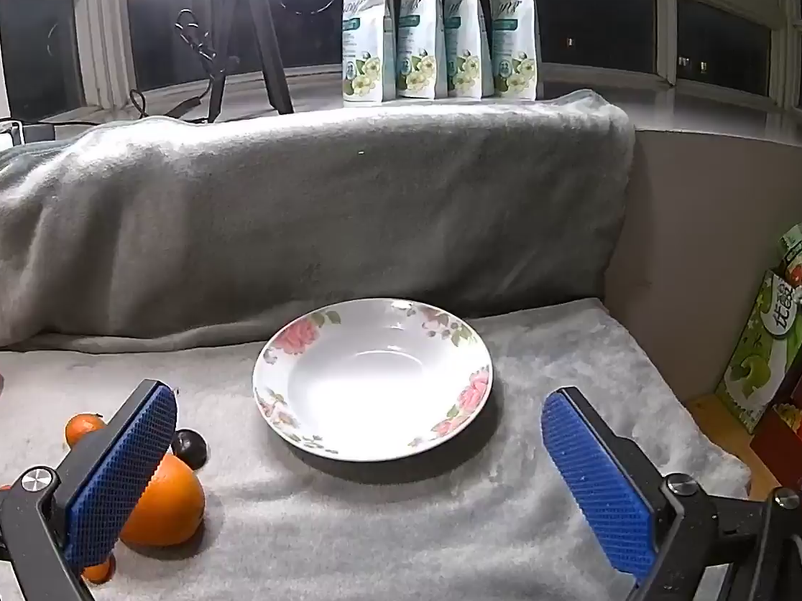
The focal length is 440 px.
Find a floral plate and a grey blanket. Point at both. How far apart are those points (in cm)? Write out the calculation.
Floral plate: pixel (366, 380), depth ~ 34.7 cm
Grey blanket: pixel (174, 234), depth ~ 35.4 cm
Offset in the image plane ~ 20.1 cm
Depth offset = 35.4 - 34.7 = 0.7 cm
Straight-line distance = sqrt(offset in the image plane**2 + depth offset**2) = sqrt(20.1**2 + 0.7**2) = 20.1 cm
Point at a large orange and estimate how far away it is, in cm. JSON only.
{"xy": [171, 506], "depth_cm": 20.5}
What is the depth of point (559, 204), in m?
0.37
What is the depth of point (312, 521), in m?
0.24
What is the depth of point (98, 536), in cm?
6.3
